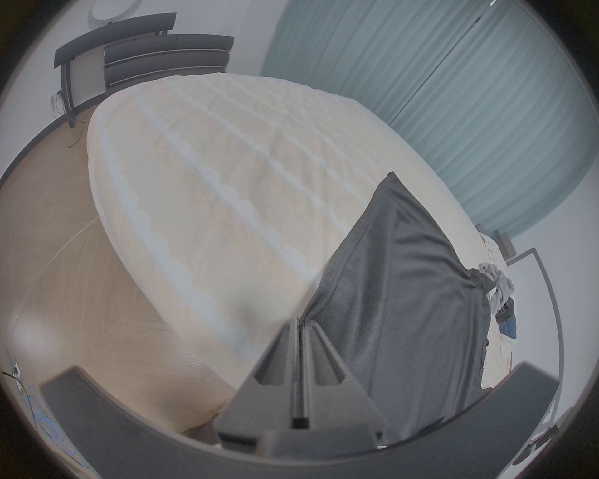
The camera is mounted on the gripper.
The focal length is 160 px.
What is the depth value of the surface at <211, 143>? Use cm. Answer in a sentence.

The surface at <211, 143> lies at roughly 16cm from the camera.

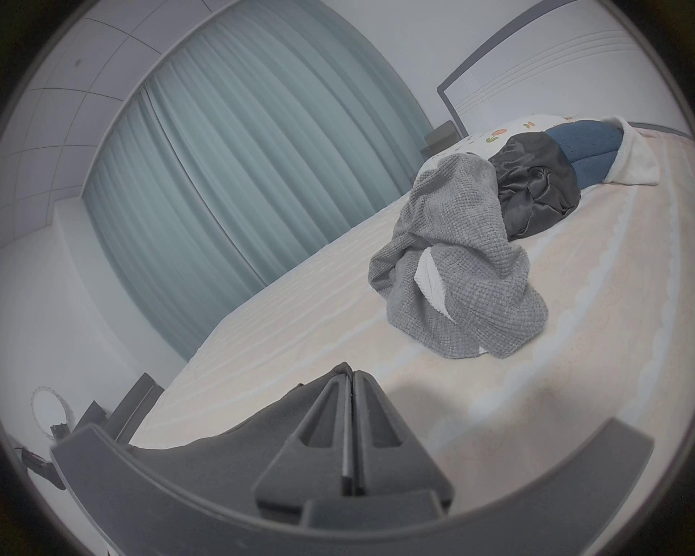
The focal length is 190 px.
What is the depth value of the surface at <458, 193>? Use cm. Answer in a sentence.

The surface at <458, 193> lies at roughly 14cm from the camera.

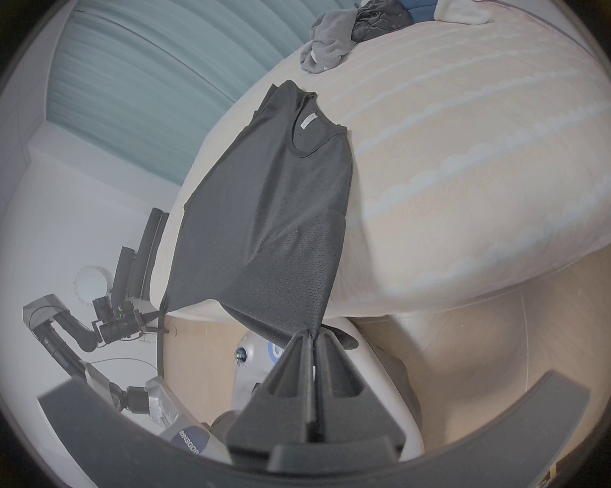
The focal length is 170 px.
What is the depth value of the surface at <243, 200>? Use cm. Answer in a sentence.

The surface at <243, 200> lies at roughly 28cm from the camera.

